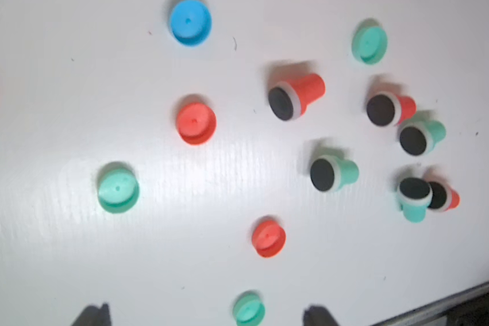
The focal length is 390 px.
Q1. Looking at the blue cap at [191, 19], how wide is it? Reply in plain English.
A1. Roughly 1.0 inches.

Q2. Could you estimate how far the blue cap at [191, 19] is from the camera? Reply in plain English.
A2. Its depth is about 9.2 inches.

